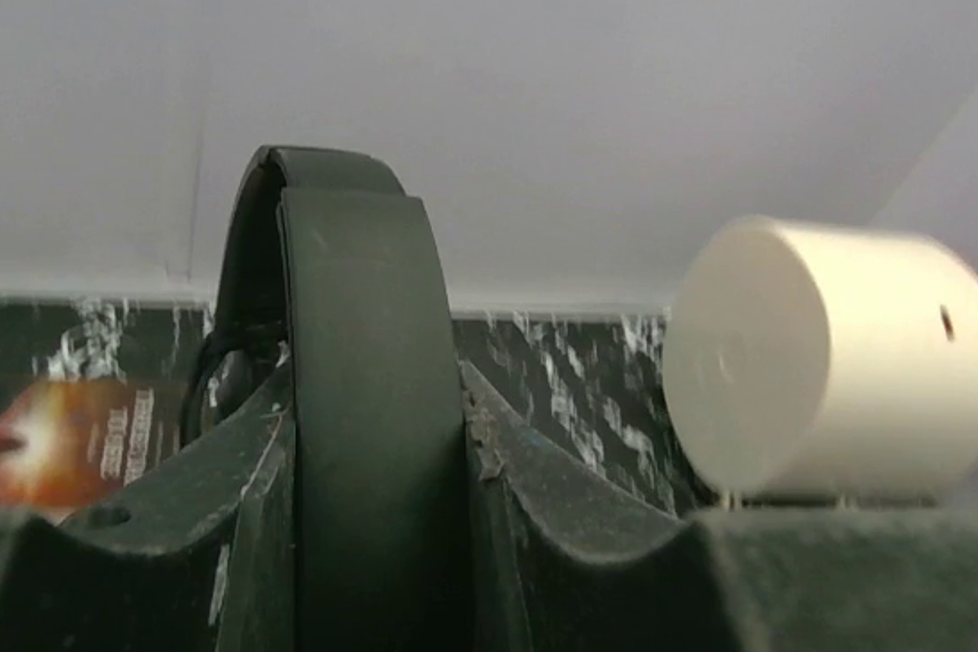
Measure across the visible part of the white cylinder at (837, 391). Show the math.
Real size ≈ 22.2 cm
Endpoints: (836, 492), (840, 227)
Size in the image = √((840 - 836)² + (492 - 227)²) = 265 px
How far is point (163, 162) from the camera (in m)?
0.71
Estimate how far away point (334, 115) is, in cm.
71.0
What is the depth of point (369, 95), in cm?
70.5
